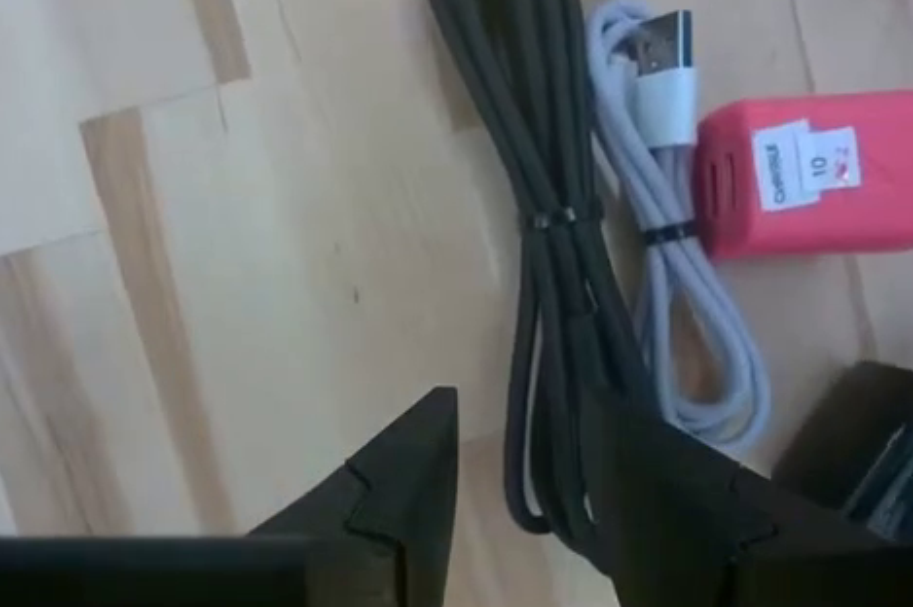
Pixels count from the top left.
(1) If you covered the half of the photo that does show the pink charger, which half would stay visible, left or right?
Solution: left
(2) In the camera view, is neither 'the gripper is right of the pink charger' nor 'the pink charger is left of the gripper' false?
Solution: no
